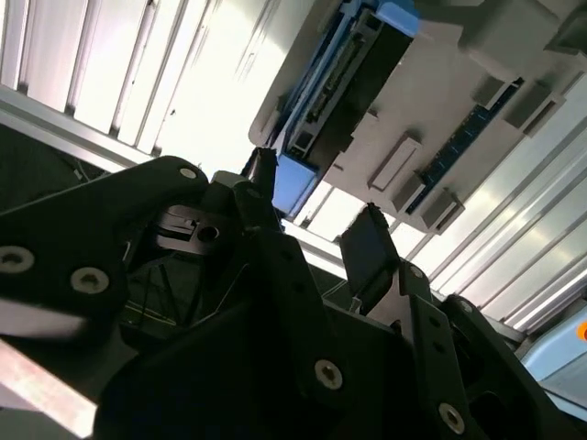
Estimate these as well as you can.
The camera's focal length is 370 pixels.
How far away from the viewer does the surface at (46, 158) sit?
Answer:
1.216 meters
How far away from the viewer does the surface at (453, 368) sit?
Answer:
0.081 meters
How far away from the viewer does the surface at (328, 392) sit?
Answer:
0.060 meters
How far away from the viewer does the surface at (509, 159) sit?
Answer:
0.330 meters
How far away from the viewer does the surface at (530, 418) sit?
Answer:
0.084 meters
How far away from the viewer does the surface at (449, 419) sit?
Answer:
0.067 meters
